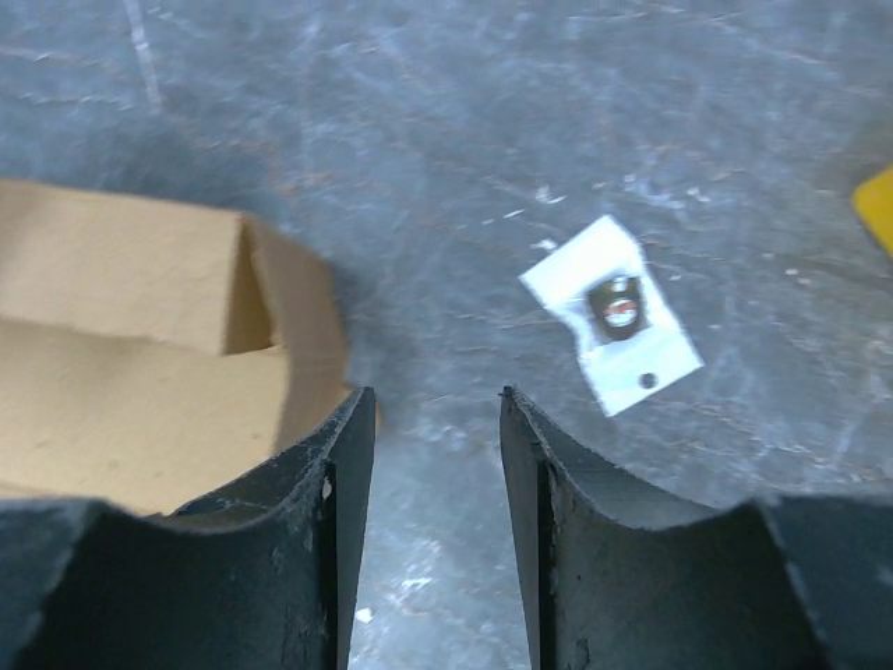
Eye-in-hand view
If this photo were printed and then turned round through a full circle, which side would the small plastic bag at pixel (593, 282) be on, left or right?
right
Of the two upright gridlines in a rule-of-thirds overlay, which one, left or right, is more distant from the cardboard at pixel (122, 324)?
right
